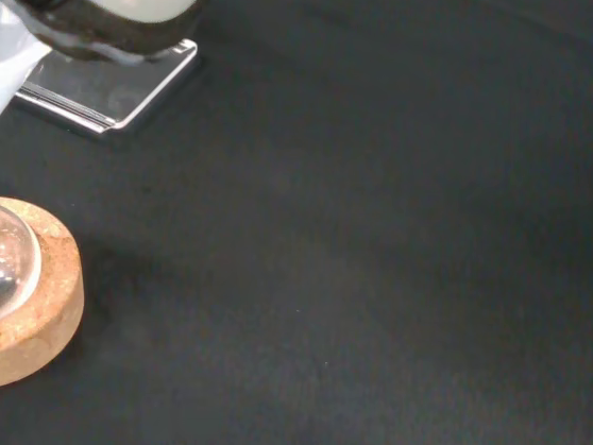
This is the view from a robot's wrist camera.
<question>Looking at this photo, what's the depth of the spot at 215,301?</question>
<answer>30.4 cm</answer>
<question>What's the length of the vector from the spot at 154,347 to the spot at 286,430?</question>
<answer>6.7 cm</answer>
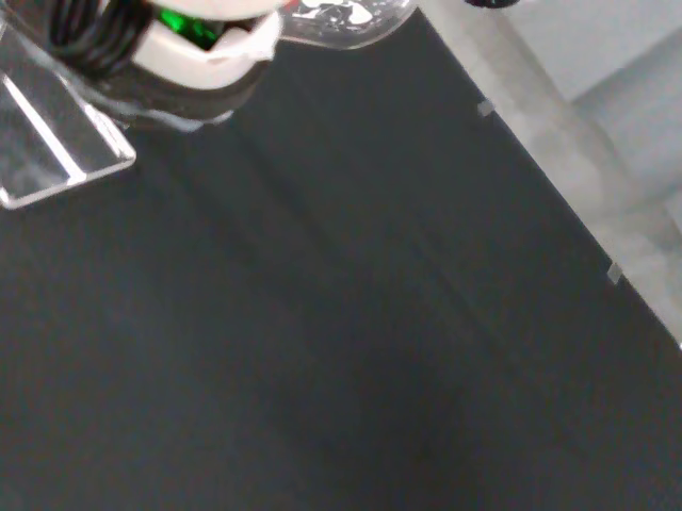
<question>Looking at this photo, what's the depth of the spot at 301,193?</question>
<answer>51.8 cm</answer>
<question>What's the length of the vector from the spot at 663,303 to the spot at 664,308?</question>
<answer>0.8 cm</answer>
